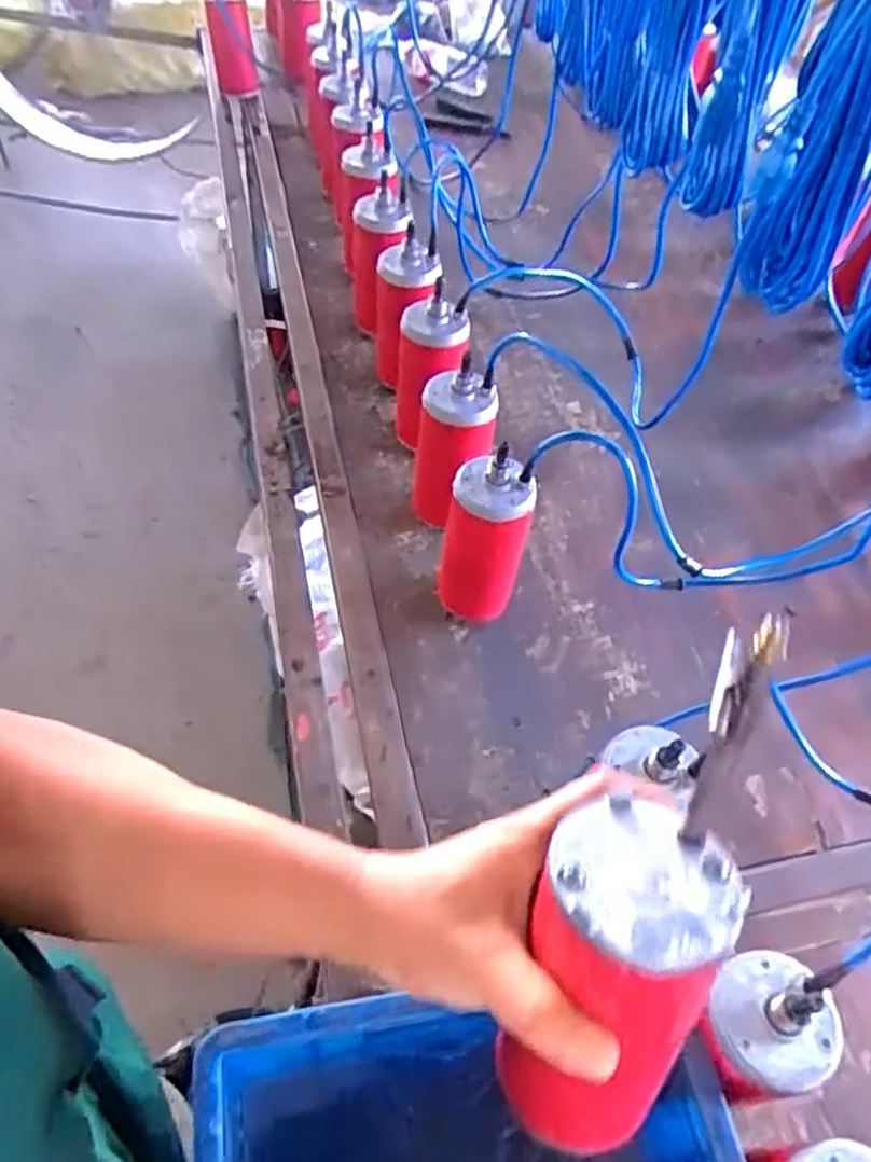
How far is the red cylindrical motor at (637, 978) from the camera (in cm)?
35.1
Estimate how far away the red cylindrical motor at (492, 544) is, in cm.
77.1
